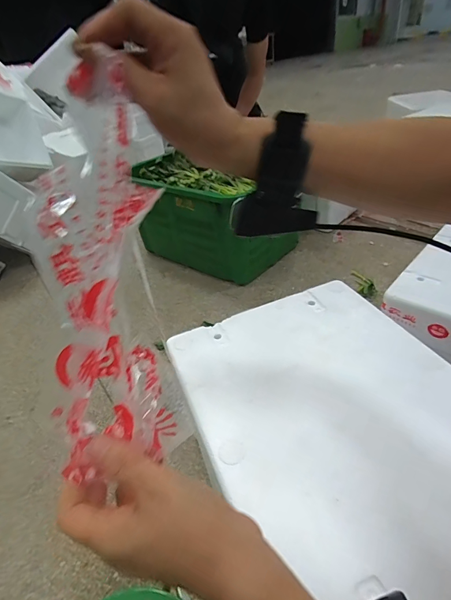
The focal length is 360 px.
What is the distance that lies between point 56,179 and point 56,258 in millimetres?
53

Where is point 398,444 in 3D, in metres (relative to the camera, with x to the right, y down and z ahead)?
(0.243, 0.203, 0.502)

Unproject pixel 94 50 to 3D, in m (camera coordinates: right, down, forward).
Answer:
(-0.086, -0.165, 0.235)

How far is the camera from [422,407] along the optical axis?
54.5 centimetres

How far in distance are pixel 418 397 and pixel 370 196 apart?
15.94 inches

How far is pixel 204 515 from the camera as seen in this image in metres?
0.197

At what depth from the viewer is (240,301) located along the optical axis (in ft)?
4.128

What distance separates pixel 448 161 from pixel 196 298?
3.616ft

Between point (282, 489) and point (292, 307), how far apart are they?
387 mm

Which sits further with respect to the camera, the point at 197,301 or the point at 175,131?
the point at 197,301

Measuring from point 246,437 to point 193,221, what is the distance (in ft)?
3.255

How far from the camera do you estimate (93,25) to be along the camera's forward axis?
0.761 feet

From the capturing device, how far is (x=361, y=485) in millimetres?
462

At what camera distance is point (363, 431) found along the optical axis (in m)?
0.524

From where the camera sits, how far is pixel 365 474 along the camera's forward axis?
18.63 inches

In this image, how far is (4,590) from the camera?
0.654m

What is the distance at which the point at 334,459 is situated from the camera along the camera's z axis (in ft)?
1.622

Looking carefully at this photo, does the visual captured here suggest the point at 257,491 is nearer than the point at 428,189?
No

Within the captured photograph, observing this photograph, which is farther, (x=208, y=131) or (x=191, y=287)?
(x=191, y=287)

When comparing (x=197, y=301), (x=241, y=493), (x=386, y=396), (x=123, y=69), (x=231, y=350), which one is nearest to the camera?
(x=123, y=69)

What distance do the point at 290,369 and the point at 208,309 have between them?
651 millimetres

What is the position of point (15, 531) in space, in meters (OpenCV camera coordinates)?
(-0.431, 0.478, 0.742)

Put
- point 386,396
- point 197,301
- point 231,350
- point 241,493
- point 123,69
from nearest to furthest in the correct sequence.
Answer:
1. point 123,69
2. point 241,493
3. point 386,396
4. point 231,350
5. point 197,301
